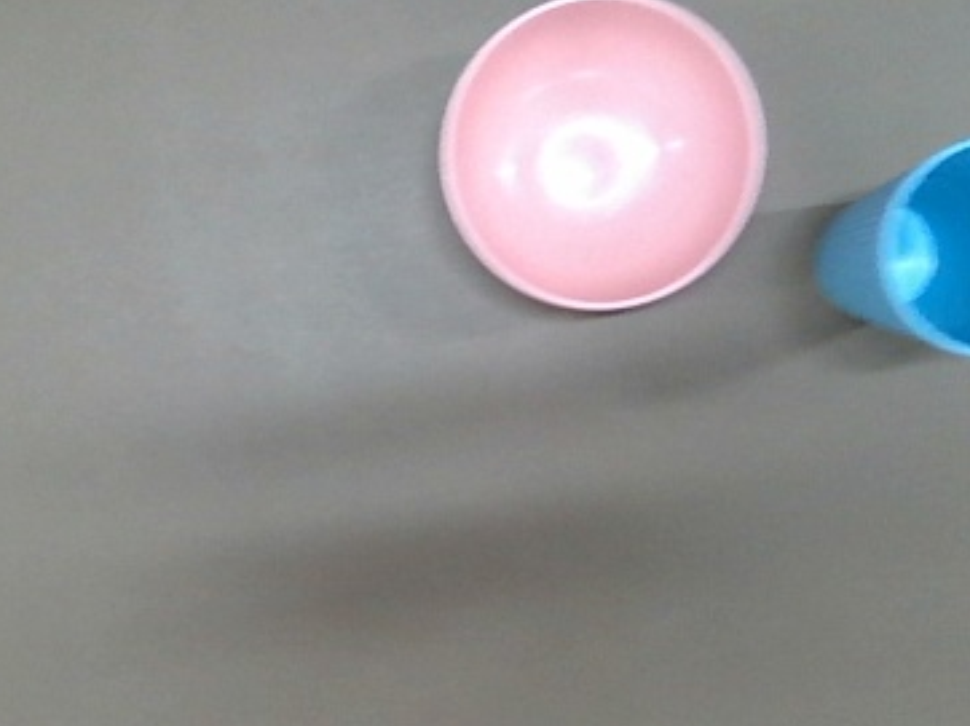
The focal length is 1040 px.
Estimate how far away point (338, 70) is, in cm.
50.8
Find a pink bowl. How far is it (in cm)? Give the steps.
Location: (601, 154)
Edge pixels: (440, 151), (765, 151)
Size in the image = 765 − 440 = 325 px
True size ≈ 14.0 cm
Distance from the camera = focal length × true size ÷ size in the image = 1040 × 14.0 ÷ 325 = 44.8 cm
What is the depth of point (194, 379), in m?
0.523
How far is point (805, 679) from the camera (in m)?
0.511
